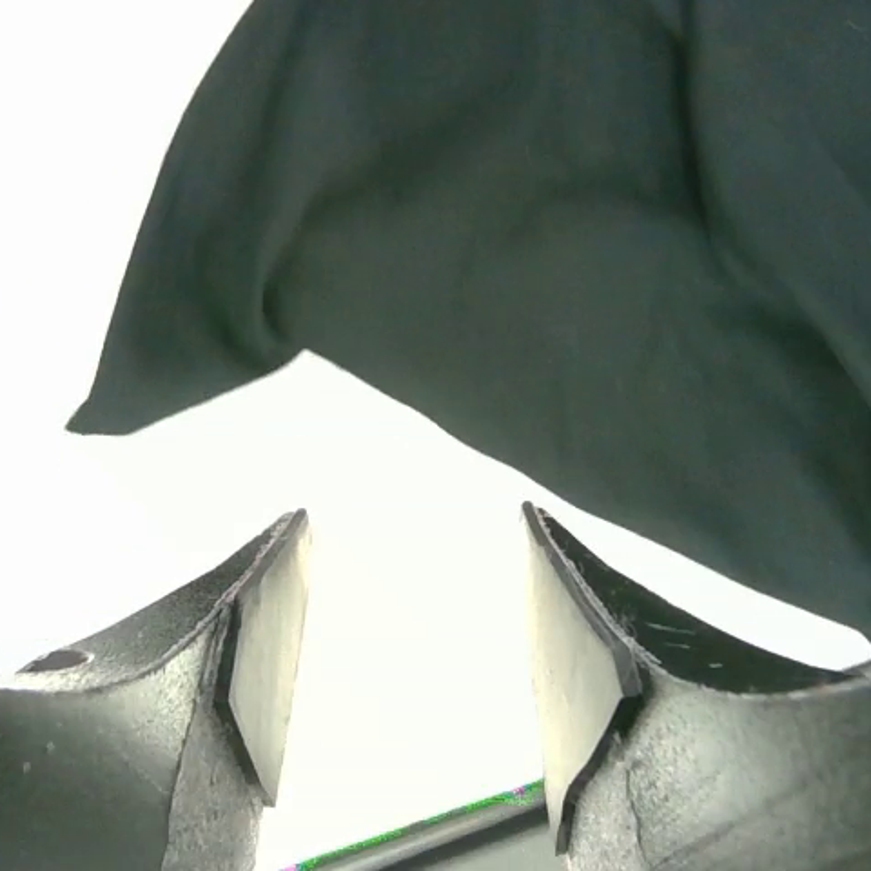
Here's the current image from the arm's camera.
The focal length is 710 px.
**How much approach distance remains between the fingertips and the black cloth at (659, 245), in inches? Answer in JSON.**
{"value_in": 6.0}

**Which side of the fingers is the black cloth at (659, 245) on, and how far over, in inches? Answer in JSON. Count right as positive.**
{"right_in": 3.8}

